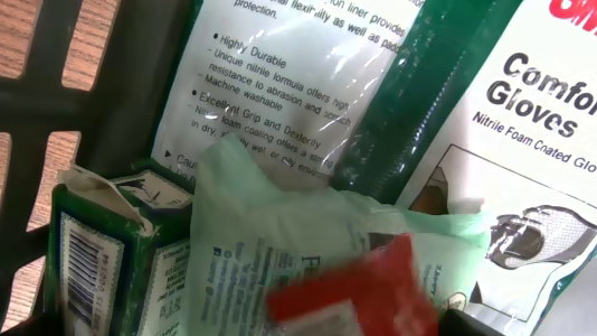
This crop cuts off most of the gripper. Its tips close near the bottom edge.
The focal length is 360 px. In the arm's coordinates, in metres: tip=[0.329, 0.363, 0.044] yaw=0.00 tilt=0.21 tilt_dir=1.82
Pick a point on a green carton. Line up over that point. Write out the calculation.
Green carton: pixel (105, 297)
Where the gripper would land: (248, 330)
Error right in the image ≈ -0.028 m
Error up in the image ≈ 0.020 m
Image right, in the arm's axes = (cos(yaw), sin(yaw)) = (cos(0.00), sin(0.00)) = (1.000, 0.000)
Image up, in the arm's axes = (-sin(yaw), cos(yaw)) = (0.000, 1.000)
Move = error right × image right + error up × image up = -0.028 × (1.000, 0.000) + 0.020 × (0.000, 1.000) = (-0.028, 0.020) m
New position = tip + move = (0.329, 0.363) + (-0.028, 0.020) = (0.301, 0.383) m
Length of the move = √((-0.028)² + 0.020²) = 0.034 m
Lined up to begin with (within 0.02 m)? 0.034 ≥ 0.02, so no
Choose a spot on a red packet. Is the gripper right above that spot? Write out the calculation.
Red packet: pixel (368, 325)
Where the gripper would land: (248, 330)
Error right in the image ≈ 0.025 m
Error up in the image ≈ 0.015 m
Image right, in the arm's axes = (cos(yaw), sin(yaw)) = (cos(0.00), sin(0.00)) = (1.000, 0.000)
Image up, in the arm's axes = (-sin(yaw), cos(yaw)) = (0.000, 1.000)
Move = error right × image right + error up × image up = 0.025 × (1.000, 0.000) + 0.015 × (0.000, 1.000) = (0.025, 0.015) m
New position = tip + move = (0.329, 0.363) + (0.025, 0.015) = (0.354, 0.378) m
Length of the move = √(0.025² + 0.015²) = 0.029 m
Lined up (within 0.02 m)? 0.029 ≥ 0.02, so no
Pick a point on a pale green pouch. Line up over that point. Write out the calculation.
Pale green pouch: pixel (262, 242)
Where the gripper would land: (248, 330)
Error right in the image ≈ 0.003 m
Error up in the image ≈ 0.030 m
Image right, in the arm's axes = (cos(yaw), sin(yaw)) = (cos(0.00), sin(0.00)) = (1.000, 0.000)
Image up, in the arm's axes = (-sin(yaw), cos(yaw)) = (0.000, 1.000)
Move = error right × image right + error up × image up = 0.003 × (1.000, 0.000) + 0.030 × (0.000, 1.000) = (0.003, 0.030) m
New position = tip + move = (0.329, 0.363) + (0.003, 0.030) = (0.332, 0.393) m
Length of the move = √(0.003² + 0.030²) = 0.030 m
Lined up to begin with (within 0.02 m)? 0.030 ≥ 0.02, so no
